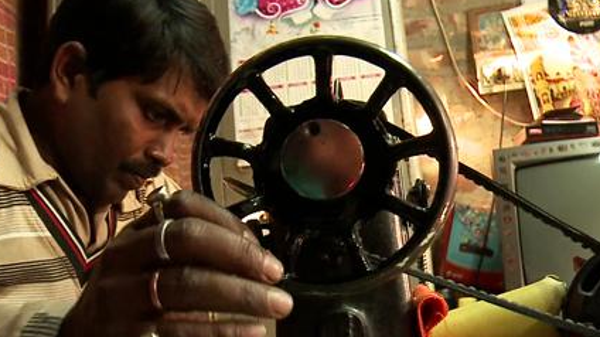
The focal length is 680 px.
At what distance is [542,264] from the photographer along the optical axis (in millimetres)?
2116

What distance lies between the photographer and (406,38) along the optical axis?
2.93 metres

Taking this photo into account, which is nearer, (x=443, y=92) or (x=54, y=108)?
(x=54, y=108)

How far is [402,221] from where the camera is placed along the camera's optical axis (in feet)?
2.80

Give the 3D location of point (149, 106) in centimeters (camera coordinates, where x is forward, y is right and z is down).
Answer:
(119, -26, -11)

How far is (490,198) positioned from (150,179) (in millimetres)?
1729

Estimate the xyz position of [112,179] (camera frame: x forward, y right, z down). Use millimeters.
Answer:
(1216, -331, 19)

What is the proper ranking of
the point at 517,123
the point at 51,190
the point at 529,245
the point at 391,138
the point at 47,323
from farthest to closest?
the point at 517,123, the point at 529,245, the point at 51,190, the point at 391,138, the point at 47,323

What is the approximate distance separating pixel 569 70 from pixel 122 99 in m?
2.12

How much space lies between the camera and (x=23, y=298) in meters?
1.06

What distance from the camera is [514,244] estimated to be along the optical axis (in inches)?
84.4

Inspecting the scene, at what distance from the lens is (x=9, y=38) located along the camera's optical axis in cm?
231

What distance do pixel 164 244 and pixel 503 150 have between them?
1862mm

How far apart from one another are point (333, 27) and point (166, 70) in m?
1.10

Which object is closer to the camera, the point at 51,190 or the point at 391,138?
the point at 391,138

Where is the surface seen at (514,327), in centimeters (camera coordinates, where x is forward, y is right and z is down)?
(89, 28, 21)

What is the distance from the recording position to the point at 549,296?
2.92 feet

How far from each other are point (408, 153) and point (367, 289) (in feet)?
0.53

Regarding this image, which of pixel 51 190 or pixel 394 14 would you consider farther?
pixel 394 14

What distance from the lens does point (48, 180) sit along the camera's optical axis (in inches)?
44.1

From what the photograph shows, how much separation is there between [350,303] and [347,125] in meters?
0.21

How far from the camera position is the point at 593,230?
2107 mm

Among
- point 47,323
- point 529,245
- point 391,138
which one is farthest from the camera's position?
point 529,245
